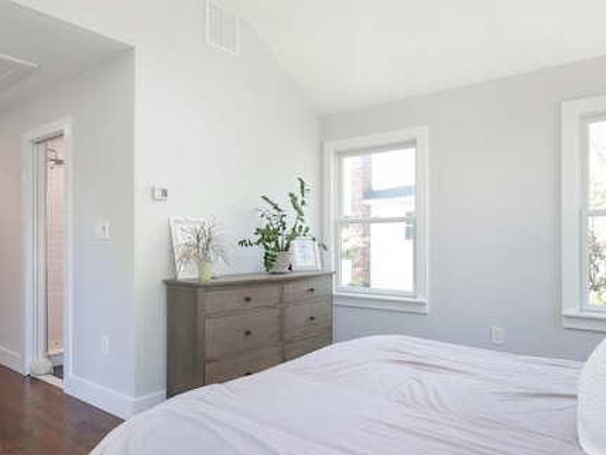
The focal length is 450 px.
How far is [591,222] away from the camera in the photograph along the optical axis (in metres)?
3.30

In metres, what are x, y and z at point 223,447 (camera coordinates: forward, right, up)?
(1.01, -0.18, -0.51)

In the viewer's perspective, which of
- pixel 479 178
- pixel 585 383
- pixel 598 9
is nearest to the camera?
pixel 585 383

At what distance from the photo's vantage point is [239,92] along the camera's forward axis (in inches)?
145

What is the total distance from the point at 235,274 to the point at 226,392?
2.15 metres

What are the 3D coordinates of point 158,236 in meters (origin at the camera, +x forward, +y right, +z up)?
(3.00, -0.99, -0.07)

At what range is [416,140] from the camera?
3961 mm

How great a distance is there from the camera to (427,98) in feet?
12.8

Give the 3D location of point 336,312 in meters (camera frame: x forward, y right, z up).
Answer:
(4.33, 0.32, -0.83)

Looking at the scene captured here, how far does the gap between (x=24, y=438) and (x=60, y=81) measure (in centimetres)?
261

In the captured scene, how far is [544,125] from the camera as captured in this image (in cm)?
340

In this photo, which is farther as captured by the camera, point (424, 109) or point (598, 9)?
point (424, 109)

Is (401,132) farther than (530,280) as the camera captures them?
Yes

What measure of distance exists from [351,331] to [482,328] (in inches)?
46.2

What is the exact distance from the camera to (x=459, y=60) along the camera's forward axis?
11.7 ft

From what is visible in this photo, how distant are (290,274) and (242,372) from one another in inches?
33.4

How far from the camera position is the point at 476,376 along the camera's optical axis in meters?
1.61

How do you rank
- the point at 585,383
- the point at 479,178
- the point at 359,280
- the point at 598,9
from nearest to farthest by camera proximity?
1. the point at 585,383
2. the point at 598,9
3. the point at 479,178
4. the point at 359,280

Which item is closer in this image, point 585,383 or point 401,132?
point 585,383

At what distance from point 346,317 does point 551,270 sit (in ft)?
5.77

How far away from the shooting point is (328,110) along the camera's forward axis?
4478 mm

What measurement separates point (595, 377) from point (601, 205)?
102 inches

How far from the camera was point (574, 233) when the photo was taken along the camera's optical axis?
10.7 ft
